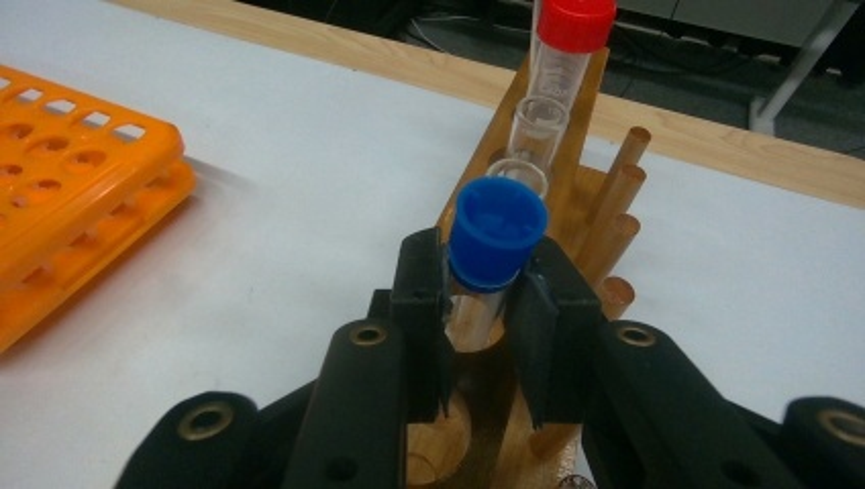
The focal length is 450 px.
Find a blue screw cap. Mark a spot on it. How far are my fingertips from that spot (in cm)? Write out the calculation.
Where the fingertips would meet: pixel (466, 269), depth: about 11.2 cm
Blue screw cap: pixel (500, 223), depth: about 7.2 cm
Forward = object depth - fingertip depth = 7.2 - 11.2 = -4.0 cm
Right of the fingertips: about 0.2 cm
Down from the fingertips: about -1.0 cm
Distance = sqrt(forward^2 + right^2 + down^2) = sqrt((-4.0)^2 + 0.2^2 + (-1.0)^2) = 4.1 cm
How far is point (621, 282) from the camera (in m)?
0.133
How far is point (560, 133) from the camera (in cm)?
12.5
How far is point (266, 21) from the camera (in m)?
0.436
